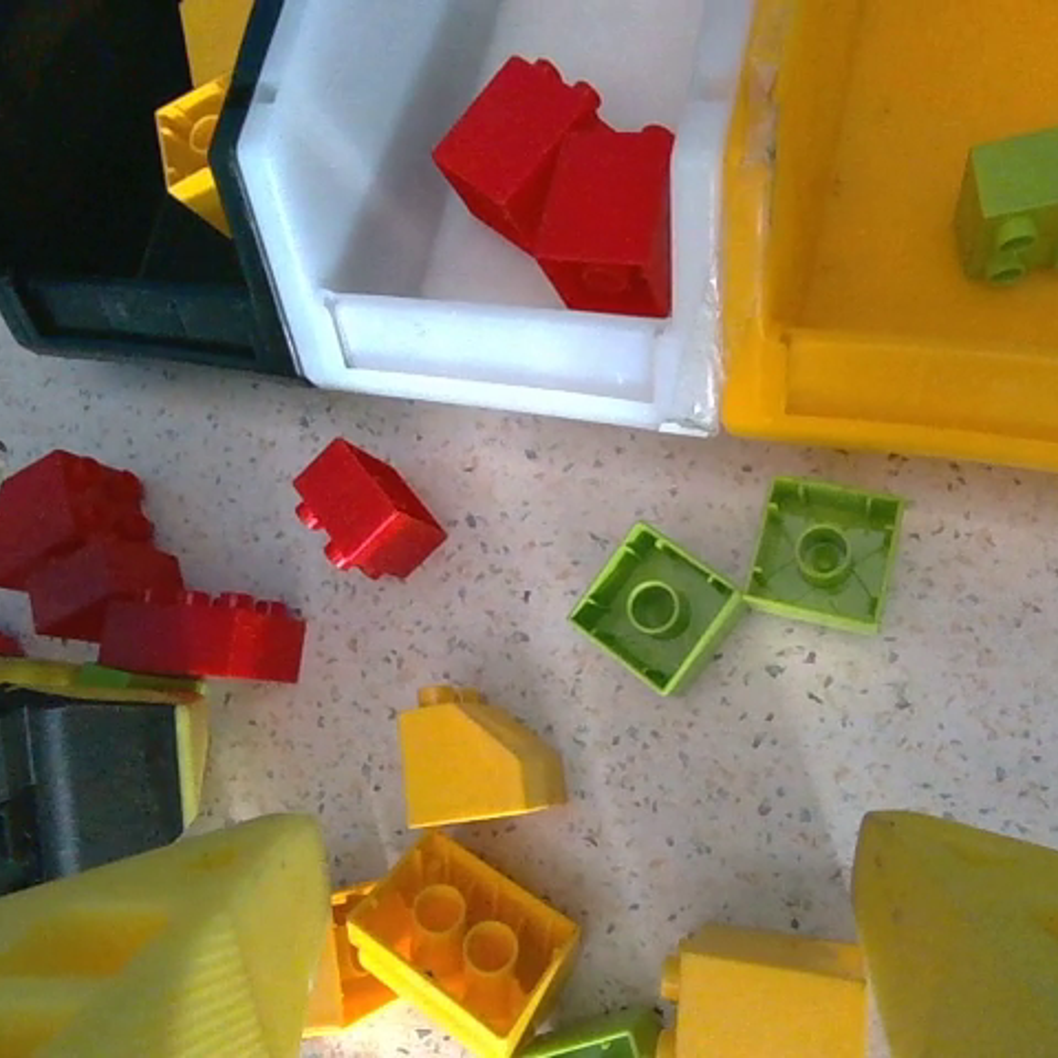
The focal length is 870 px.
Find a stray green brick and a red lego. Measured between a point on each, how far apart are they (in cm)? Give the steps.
Stray green brick: at (657, 607), depth ~ 21.7 cm
Red lego: at (360, 501), depth ~ 23.4 cm
Offset across the image ~ 8.4 cm
Depth offset = 23.4 - 21.7 = 1.7 cm
Total distance = sqrt(offset across the image**2 + depth offset**2) = sqrt(8.4**2 + 1.7**2) = 8.6 cm
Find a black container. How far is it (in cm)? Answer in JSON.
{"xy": [36, 142], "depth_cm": 27.5}
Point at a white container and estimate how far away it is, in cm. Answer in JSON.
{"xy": [501, 336], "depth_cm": 21.9}
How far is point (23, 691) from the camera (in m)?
0.203
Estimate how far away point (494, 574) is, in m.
0.252
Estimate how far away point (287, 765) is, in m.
0.259
